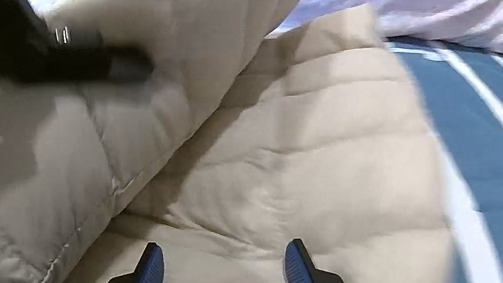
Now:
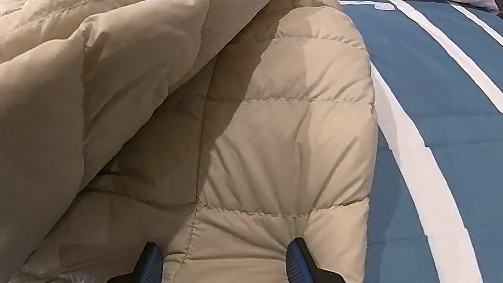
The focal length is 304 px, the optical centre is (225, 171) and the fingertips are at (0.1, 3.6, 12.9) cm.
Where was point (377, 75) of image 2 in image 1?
[433, 132]
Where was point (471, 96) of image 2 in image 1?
out of view
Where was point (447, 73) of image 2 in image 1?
[490, 131]
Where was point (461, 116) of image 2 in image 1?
out of view
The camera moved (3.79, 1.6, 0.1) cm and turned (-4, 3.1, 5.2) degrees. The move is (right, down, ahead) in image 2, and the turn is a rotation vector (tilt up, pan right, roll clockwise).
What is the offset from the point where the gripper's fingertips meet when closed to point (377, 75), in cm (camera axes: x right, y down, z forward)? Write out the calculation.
Match in image 1: (433, 132)
Lens distortion: too large to triangulate
Depth: about 22.3 cm
Right of the camera: about 12.9 cm
Down from the camera: about -8.1 cm
From the fingertips = (right, down, depth) - fingertips = (12.9, -8.1, 22.3) - (0.1, 3.6, 12.9) = (12.8, -11.7, 9.4) cm
Between the fingers? no
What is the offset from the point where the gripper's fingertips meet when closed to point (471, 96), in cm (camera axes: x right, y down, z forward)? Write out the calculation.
Match in image 1: out of view, so can't triangulate
Depth: about 19.0 cm
Right of the camera: about 21.1 cm
Down from the camera: about -6.4 cm
From the fingertips = (right, down, depth) - fingertips = (21.1, -6.4, 19.0) - (0.1, 3.6, 12.9) = (21.0, -10.0, 6.1) cm
Between the fingers? no
